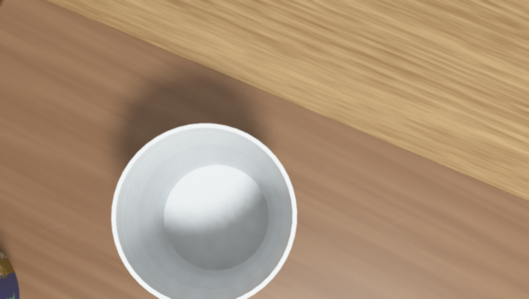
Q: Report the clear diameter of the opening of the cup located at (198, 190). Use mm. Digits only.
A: 58
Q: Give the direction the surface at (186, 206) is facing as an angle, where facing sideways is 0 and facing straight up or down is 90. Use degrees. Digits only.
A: 90
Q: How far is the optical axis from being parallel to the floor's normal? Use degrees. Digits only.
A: 6
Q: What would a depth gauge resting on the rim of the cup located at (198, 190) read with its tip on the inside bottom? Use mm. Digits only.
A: 65
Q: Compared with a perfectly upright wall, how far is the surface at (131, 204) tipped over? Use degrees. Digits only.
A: 5
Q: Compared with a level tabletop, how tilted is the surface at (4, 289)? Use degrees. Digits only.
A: 85
